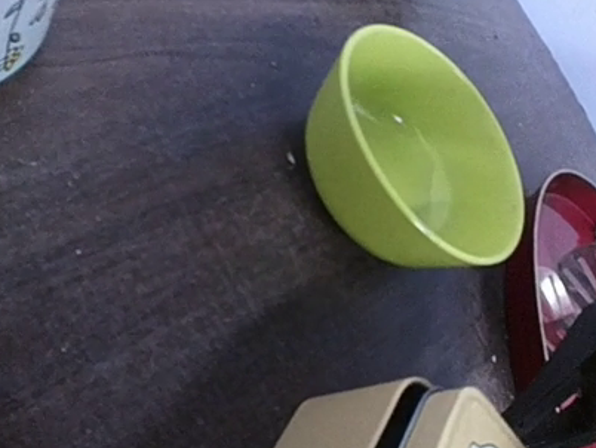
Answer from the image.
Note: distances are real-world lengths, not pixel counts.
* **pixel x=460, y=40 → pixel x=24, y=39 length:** 346 mm
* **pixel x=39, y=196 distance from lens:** 146 mm
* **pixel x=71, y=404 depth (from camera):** 128 mm
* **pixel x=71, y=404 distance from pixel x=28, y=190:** 68 mm
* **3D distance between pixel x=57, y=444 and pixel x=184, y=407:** 43 mm
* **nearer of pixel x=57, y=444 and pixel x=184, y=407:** Pixel x=57, y=444
